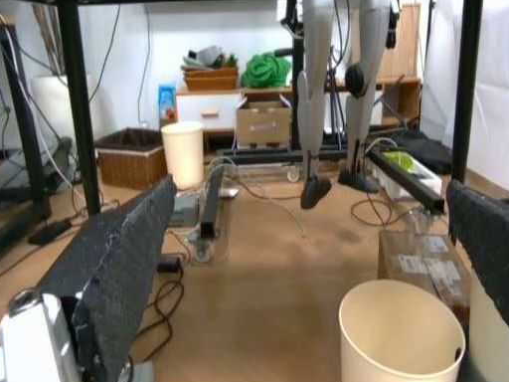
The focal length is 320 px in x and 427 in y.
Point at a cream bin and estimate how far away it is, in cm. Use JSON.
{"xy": [399, 342], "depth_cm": 73.2}
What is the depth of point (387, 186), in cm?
177.8
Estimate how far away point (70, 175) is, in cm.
205.0
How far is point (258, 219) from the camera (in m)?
1.622
